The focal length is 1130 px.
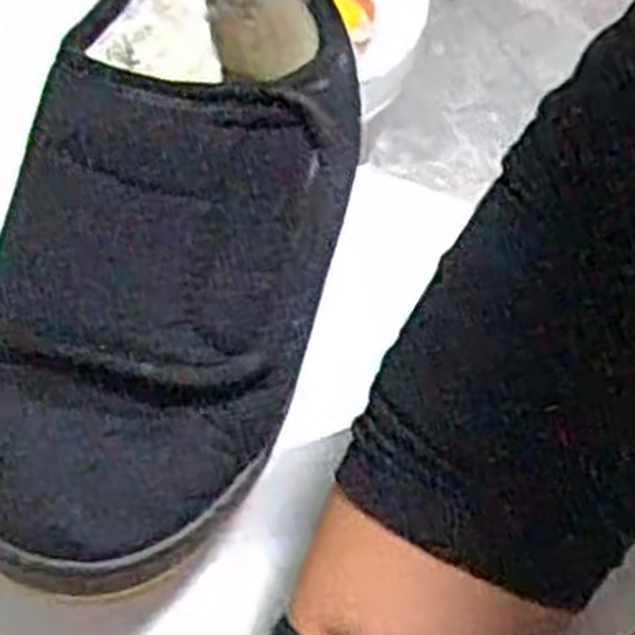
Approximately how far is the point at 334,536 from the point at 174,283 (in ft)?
0.346

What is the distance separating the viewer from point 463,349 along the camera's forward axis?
39.0 centimetres

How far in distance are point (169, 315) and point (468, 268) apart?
104mm

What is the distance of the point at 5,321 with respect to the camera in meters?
0.392

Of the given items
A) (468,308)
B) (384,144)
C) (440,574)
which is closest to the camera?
(440,574)

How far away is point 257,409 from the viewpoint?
40.4cm

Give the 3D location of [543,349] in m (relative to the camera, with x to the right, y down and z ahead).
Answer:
(0.077, 0.011, 0.394)

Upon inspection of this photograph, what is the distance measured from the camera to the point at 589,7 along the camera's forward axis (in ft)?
6.053

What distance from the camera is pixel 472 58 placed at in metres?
1.743

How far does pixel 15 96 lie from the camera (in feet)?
3.836

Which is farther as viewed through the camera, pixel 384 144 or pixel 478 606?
pixel 384 144

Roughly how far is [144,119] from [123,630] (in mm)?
209

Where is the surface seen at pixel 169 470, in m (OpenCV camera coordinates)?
(-0.052, 0.054, 0.393)

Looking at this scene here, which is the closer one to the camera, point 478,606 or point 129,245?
point 478,606

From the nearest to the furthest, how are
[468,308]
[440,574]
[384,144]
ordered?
[440,574], [468,308], [384,144]

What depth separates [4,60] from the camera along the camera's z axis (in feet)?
3.894

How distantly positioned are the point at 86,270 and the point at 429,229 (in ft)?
4.175

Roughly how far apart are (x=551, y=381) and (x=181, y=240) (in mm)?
138

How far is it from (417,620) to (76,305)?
0.511ft

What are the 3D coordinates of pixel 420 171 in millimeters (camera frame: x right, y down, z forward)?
(141, -202, 1597)

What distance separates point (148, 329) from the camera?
392 mm

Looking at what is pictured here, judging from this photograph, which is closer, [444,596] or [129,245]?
[444,596]

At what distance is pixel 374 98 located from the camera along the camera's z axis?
1116 mm
